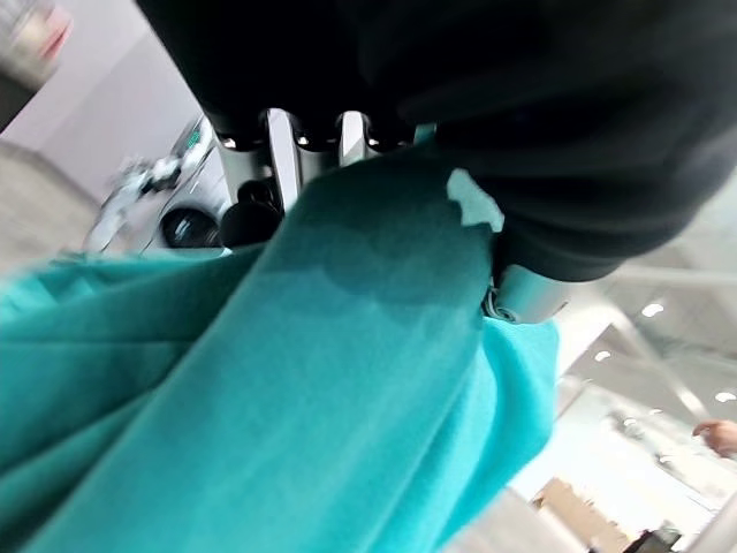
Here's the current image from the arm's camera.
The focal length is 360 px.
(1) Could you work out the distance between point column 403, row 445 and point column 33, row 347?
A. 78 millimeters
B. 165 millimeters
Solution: A
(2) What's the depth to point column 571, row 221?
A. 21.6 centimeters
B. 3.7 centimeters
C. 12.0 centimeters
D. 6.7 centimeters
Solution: D
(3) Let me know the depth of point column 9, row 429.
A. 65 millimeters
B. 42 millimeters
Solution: A
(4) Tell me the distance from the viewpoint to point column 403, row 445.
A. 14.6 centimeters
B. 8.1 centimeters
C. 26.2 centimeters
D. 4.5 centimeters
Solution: B
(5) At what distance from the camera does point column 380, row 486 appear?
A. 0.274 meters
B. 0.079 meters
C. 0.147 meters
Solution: B
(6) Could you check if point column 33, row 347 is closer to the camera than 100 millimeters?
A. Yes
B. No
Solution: A
